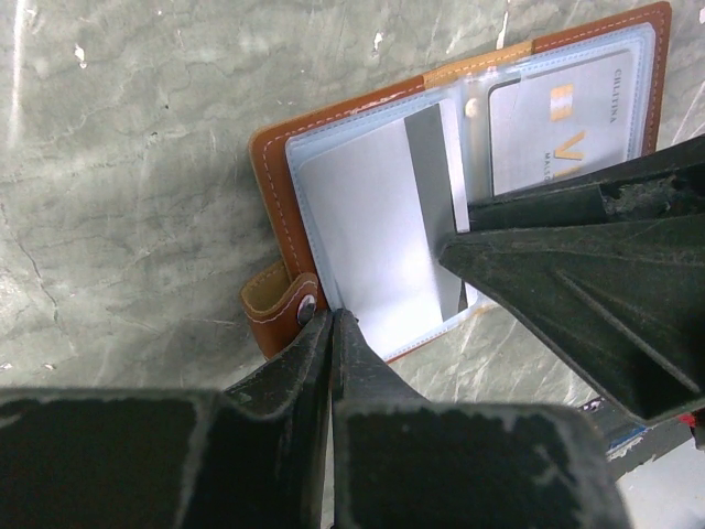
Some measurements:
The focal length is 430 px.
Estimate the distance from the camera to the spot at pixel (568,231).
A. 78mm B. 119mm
B. 119mm
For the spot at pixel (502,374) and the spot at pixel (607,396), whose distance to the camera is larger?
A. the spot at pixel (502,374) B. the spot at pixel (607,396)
A. the spot at pixel (502,374)
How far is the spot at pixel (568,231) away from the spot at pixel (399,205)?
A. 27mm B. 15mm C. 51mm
C. 51mm
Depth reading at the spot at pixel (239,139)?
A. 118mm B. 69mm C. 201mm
A. 118mm
